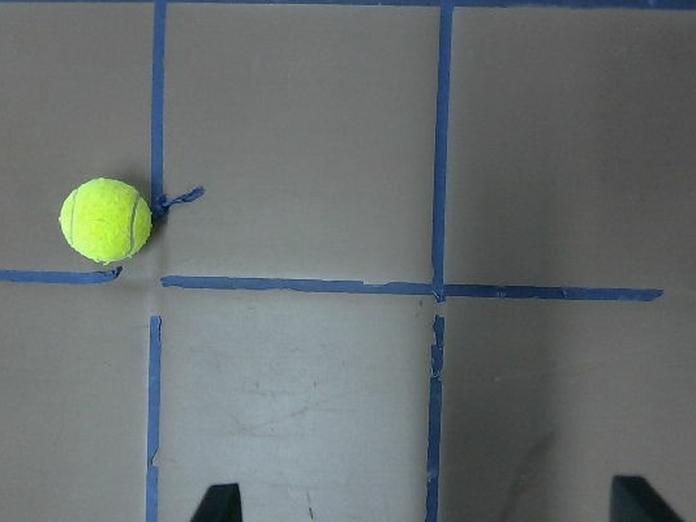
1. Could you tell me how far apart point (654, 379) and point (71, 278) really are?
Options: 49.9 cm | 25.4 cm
49.9 cm
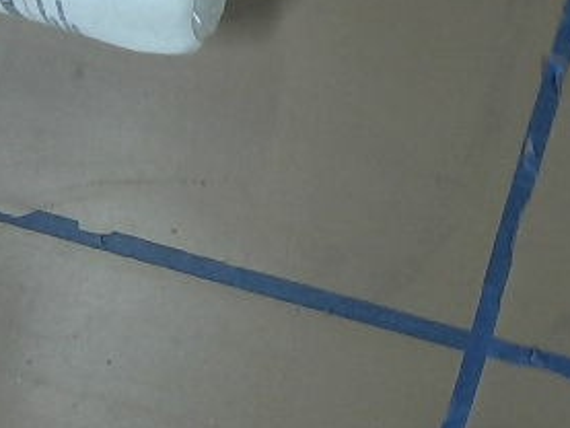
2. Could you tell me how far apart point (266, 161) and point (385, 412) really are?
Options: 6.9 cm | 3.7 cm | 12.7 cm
12.7 cm
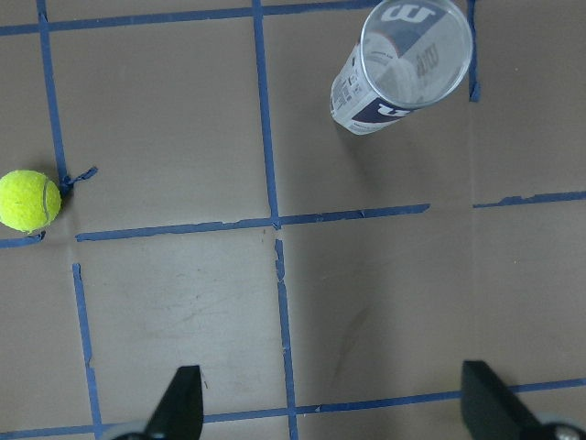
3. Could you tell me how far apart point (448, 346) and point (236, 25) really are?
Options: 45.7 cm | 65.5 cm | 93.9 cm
45.7 cm
